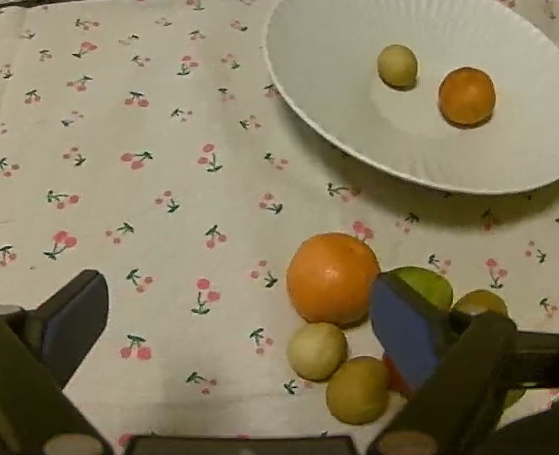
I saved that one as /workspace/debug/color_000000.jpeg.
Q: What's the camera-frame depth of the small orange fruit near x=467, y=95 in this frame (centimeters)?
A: about 32 centimeters
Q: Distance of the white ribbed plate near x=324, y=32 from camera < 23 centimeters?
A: no
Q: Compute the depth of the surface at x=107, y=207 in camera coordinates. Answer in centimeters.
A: about 29 centimeters
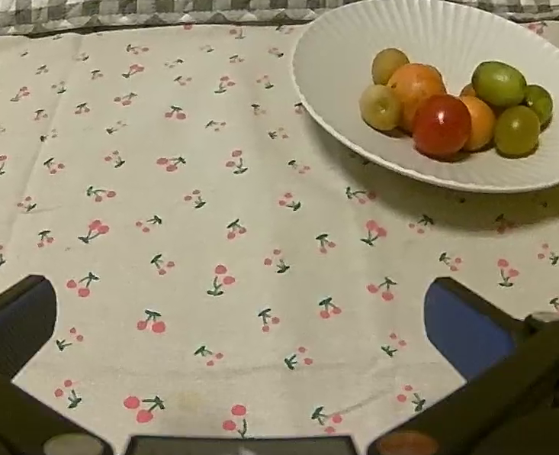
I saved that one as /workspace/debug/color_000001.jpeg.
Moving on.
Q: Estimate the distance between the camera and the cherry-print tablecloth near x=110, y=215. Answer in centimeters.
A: about 31 centimeters
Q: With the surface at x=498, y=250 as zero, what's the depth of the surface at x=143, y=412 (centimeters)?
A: about -7 centimeters
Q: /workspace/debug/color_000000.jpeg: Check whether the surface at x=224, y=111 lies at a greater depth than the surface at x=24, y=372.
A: yes
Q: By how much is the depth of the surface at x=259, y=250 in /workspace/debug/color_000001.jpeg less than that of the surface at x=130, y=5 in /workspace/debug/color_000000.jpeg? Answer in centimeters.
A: 8 centimeters
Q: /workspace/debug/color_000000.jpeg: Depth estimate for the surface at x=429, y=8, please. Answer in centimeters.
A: about 38 centimeters
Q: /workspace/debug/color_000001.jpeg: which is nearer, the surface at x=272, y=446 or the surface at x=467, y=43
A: the surface at x=272, y=446
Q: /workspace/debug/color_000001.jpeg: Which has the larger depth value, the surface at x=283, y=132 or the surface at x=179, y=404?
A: the surface at x=283, y=132
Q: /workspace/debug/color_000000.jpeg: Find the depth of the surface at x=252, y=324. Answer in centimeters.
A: about 26 centimeters
